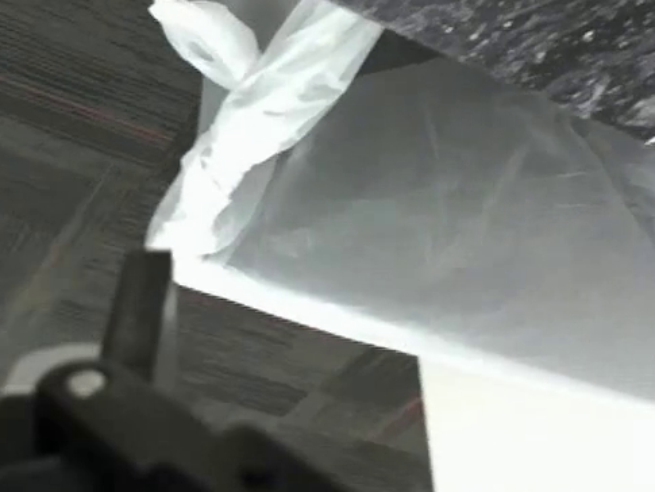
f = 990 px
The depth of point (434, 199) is 71.7 cm.
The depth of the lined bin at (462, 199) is 72.5 cm.
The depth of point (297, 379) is 265.2 cm.
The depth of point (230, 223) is 62.2 cm.
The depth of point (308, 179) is 68.2 cm.
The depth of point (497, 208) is 73.5 cm.
